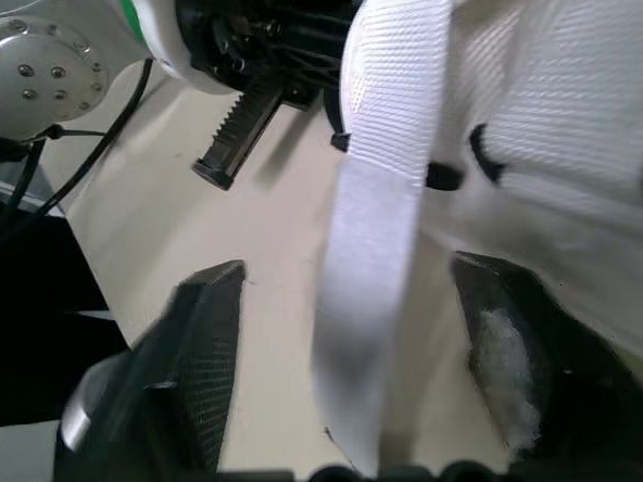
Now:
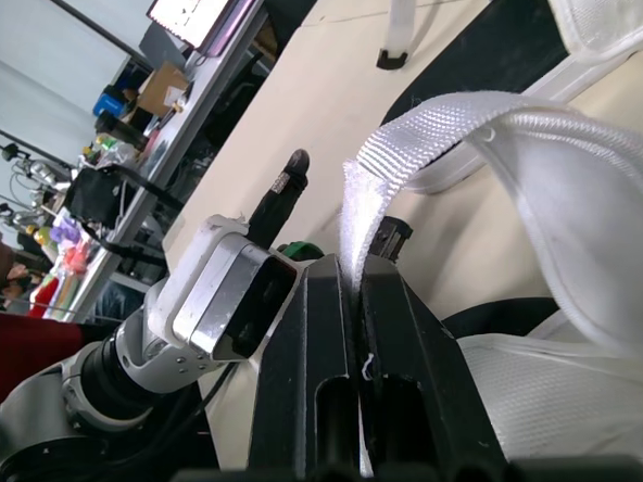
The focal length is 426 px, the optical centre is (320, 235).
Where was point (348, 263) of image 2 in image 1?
moved
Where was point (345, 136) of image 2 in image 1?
out of view
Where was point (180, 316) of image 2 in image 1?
out of view
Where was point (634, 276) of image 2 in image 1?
out of view
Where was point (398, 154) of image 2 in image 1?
moved
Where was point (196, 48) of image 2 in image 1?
out of view
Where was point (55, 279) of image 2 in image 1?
out of view
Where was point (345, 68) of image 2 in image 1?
out of view
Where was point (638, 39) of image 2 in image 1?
out of view
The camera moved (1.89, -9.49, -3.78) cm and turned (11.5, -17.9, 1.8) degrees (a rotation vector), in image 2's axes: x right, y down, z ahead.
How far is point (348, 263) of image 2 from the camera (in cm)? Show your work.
In image 1: it moved, so can't triangulate
Estimated depth ≈ 8.4 cm
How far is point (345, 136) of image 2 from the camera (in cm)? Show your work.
In image 1: out of view, so can't triangulate
Estimated depth ≈ 37.3 cm
